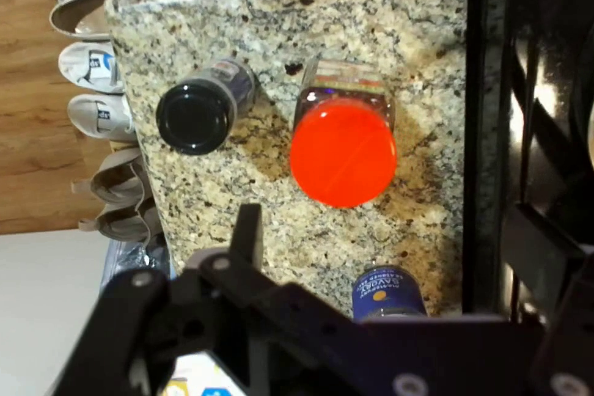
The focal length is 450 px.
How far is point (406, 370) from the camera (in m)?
0.07
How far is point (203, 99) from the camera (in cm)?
26.0
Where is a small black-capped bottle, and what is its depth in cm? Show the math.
Pixel: (203, 104)
Edge pixels: (183, 80), (231, 128)
Span in pixels = √((231 - 183)² + (128 - 80)²) = 68 px
Physical span ≈ 3.9 cm
Distance = focal length · physical span / span in pixels = 450 · 3.9 / 68 = 25.8 cm
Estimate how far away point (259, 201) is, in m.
0.41
